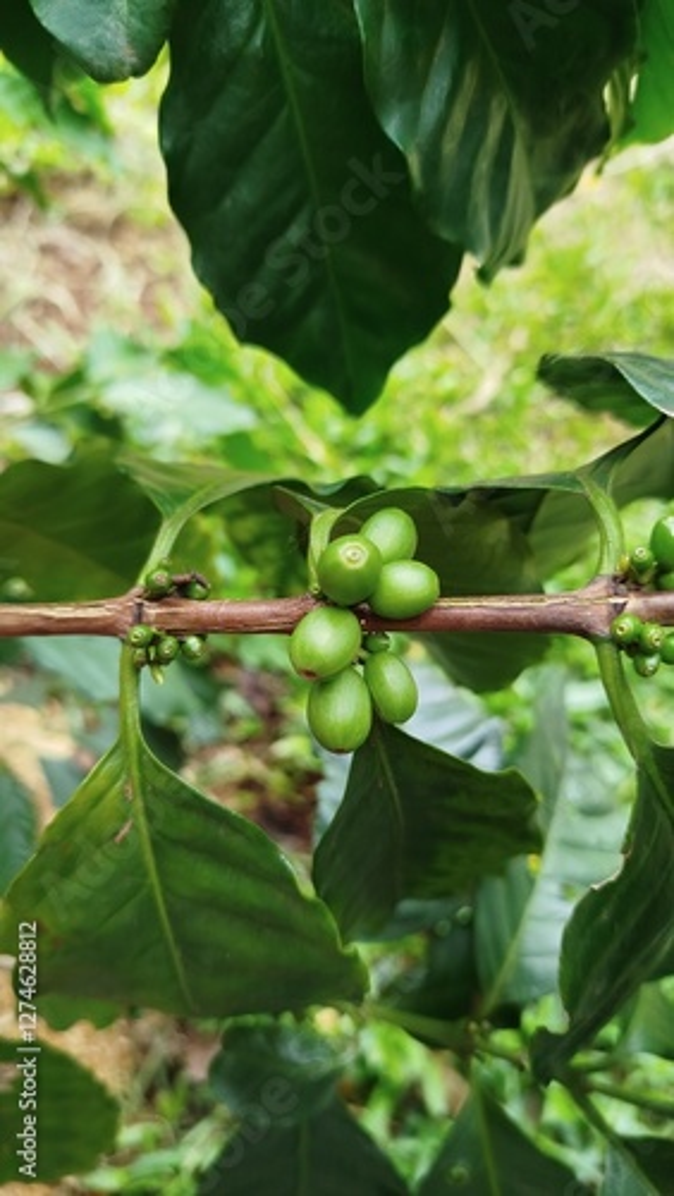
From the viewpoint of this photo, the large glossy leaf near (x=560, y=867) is 56.5 cm away.
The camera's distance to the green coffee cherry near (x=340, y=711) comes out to 35.6 cm.
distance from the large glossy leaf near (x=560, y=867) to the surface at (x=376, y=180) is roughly 21.3 cm
